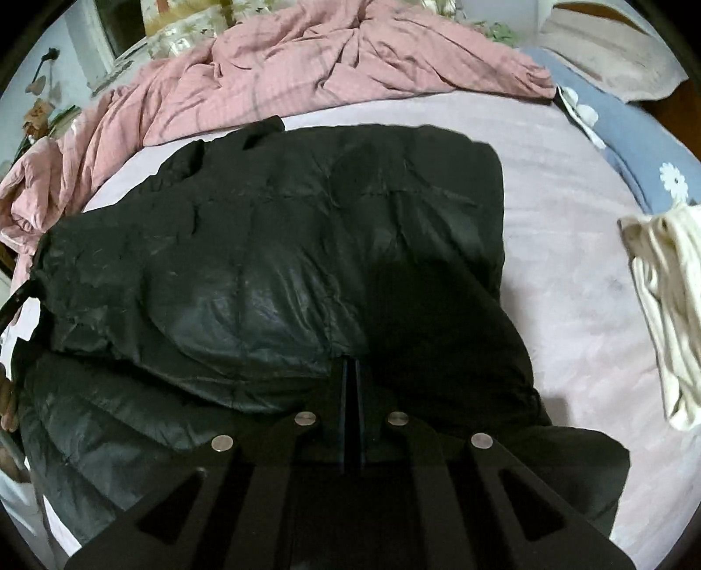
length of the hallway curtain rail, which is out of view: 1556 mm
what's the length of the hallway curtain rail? the hallway curtain rail is 1556 mm long.
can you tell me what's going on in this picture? a black gripper is reaching over a dark, puffy garment spread out on a pale sheet, with crumpled pink fabric behind it and other cloths off to the right.
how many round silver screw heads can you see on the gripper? there are four of them.
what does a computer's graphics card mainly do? it mainly handles drawing the images and video that show up on the screen.
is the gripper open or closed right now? it looks closed, or very nearly, with only a thin gap between the jaws.
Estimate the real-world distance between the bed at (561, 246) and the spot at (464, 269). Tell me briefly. The distance of the bed at (561, 246) from the spot at (464, 269) is about 116 mm.
